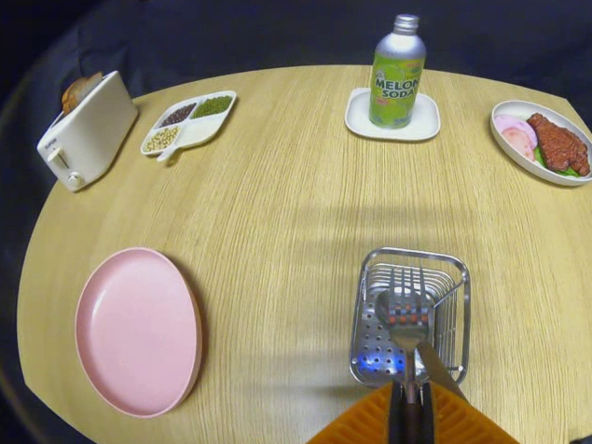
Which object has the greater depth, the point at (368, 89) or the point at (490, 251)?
The point at (368, 89).
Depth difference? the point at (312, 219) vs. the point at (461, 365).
123 millimetres.
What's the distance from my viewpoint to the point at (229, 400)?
231 millimetres.
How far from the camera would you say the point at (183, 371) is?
252 millimetres.
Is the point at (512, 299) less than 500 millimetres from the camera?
Yes.
